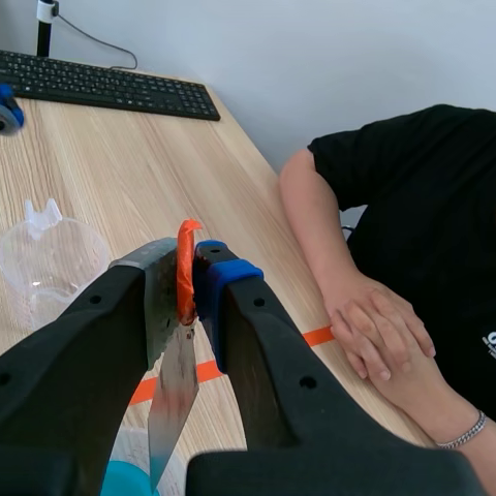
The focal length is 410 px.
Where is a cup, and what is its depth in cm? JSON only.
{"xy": [51, 255], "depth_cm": 41.5}
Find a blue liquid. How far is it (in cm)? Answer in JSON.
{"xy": [126, 479], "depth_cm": 31.3}
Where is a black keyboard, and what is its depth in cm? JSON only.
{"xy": [37, 78], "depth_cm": 67.1}
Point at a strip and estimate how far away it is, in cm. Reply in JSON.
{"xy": [207, 369], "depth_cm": 44.1}
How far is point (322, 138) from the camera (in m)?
0.689
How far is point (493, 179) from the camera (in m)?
0.510
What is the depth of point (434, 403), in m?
0.473
